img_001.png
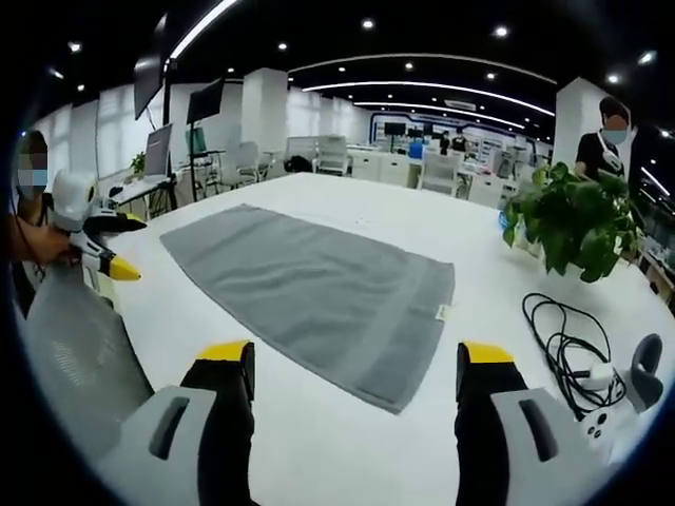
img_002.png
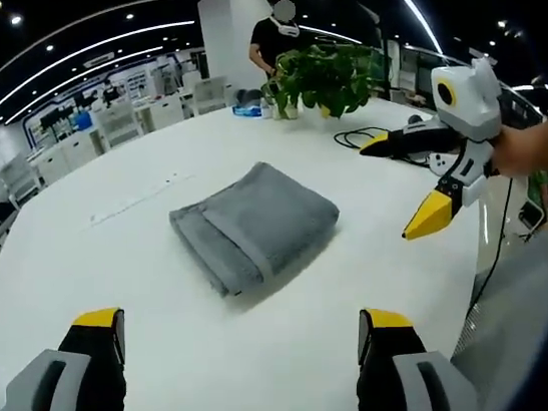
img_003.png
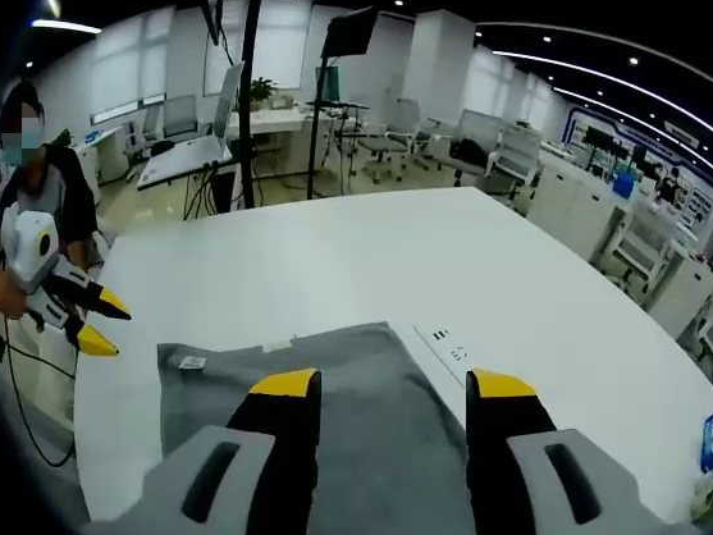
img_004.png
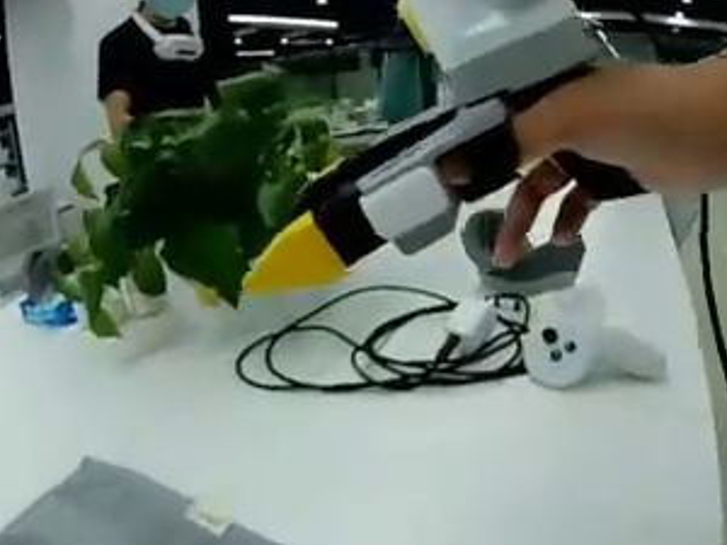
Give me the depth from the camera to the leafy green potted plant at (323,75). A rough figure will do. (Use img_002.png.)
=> 2 feet
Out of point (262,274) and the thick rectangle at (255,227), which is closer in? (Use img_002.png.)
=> Point (262,274)
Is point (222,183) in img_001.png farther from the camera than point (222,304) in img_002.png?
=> Yes
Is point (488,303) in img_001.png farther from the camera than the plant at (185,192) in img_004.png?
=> No
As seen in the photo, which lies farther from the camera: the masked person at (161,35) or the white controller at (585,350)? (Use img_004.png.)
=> The masked person
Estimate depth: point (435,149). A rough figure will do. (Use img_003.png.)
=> 8 feet
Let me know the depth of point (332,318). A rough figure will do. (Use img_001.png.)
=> 1 foot
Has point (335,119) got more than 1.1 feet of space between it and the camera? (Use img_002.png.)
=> Yes
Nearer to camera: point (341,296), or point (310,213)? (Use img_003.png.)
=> Point (341,296)
